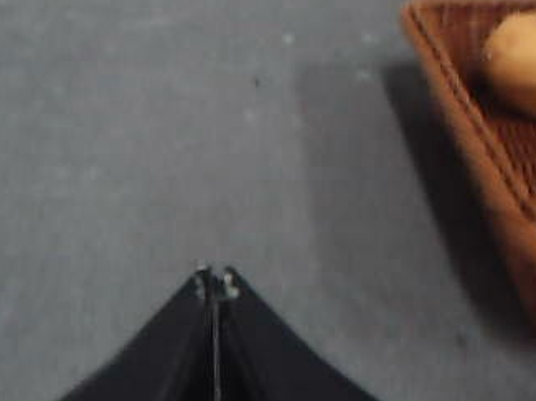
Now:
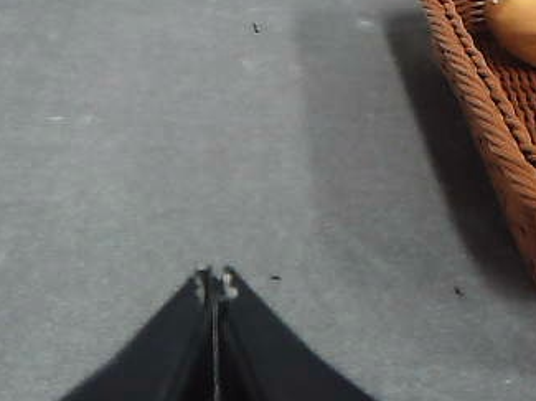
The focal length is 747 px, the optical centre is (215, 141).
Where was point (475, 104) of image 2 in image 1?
[471, 157]
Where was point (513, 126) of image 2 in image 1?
[509, 178]
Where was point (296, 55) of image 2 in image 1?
[296, 107]
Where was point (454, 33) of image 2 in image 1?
[449, 87]
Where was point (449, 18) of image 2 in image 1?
[444, 72]
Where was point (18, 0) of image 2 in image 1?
[25, 57]
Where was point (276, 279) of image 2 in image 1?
hidden
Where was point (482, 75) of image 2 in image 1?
[478, 127]
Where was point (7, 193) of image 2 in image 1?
[14, 248]
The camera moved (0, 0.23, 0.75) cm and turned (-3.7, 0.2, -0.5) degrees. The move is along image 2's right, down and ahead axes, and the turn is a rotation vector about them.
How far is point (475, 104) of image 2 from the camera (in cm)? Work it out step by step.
Match in image 1: (471, 157)
Lens distortion: small
Without the rotation = (471, 157) rotated by (3.7, -0.2, 0.5) degrees = (468, 111)
Shift in x = 468 - 475 = -7 px, too small to triangulate
Depth ~ 30.6 cm
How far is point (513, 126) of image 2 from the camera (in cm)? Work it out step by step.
Match in image 1: (509, 178)
Lens distortion: small
Without the rotation = (509, 178) rotated by (3.7, -0.2, 0.5) degrees = (506, 132)
Shift in x = 506 - 513 = -7 px, too small to triangulate
Depth ~ 28.5 cm
